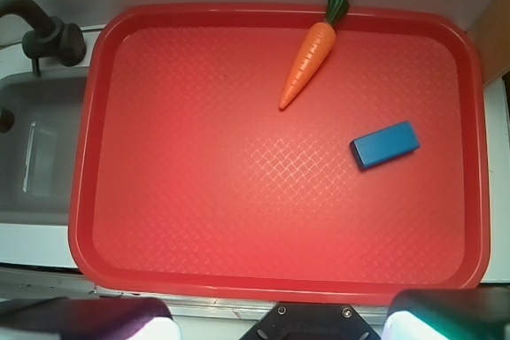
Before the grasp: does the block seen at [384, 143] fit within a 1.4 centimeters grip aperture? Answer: no
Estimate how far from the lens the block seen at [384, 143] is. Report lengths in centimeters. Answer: around 30.1 centimeters
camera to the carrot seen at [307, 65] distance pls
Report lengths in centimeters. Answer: around 30.9 centimeters
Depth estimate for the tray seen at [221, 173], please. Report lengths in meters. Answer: around 0.315 meters
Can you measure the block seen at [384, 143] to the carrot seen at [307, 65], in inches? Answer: around 4.6 inches
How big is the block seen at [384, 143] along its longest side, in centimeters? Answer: around 7.0 centimeters
